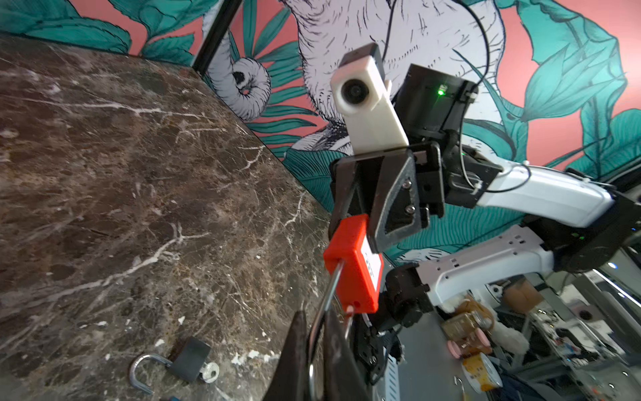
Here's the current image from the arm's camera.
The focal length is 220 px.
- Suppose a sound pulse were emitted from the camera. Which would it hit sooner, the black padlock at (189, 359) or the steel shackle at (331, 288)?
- The steel shackle
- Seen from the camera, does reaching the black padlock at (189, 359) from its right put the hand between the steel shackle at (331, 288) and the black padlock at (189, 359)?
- Yes
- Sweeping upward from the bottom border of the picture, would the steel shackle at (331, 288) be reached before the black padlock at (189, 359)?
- No
